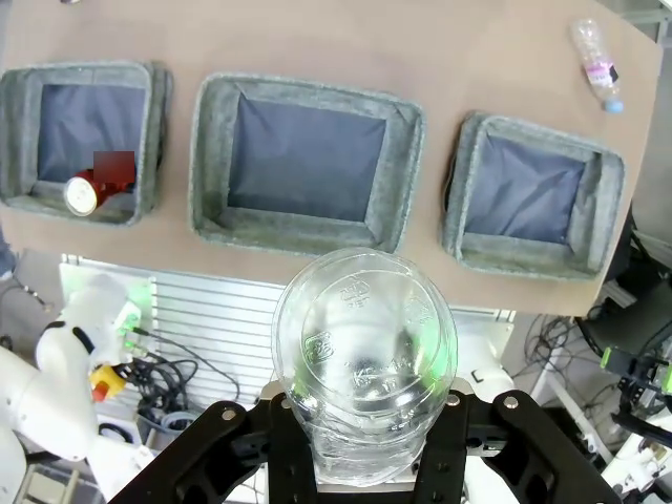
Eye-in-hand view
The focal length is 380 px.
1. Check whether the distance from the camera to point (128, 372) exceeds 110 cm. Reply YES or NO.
NO.
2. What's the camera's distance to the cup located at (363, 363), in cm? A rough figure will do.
10 cm.
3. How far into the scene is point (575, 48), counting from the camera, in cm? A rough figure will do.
48 cm.
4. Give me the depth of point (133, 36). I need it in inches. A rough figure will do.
17 in.
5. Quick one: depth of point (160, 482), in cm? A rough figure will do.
7 cm.
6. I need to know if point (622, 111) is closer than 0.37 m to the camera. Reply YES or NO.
NO.
